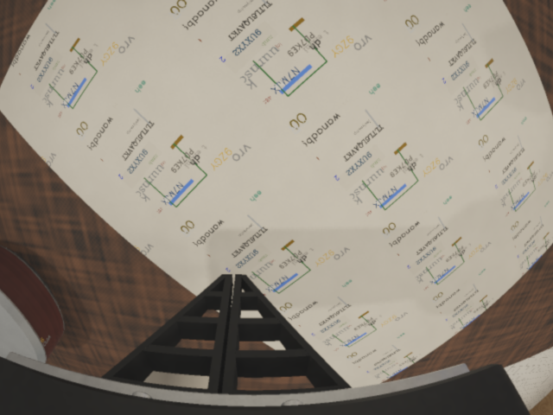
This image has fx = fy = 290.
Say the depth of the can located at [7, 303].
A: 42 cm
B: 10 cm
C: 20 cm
B
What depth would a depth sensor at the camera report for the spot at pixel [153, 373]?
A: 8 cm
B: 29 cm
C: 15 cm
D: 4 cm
C
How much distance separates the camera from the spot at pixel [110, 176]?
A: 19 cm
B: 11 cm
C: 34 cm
B
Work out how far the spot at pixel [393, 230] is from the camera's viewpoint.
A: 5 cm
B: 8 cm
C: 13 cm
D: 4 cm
C
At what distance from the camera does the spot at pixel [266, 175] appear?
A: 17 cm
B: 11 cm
B
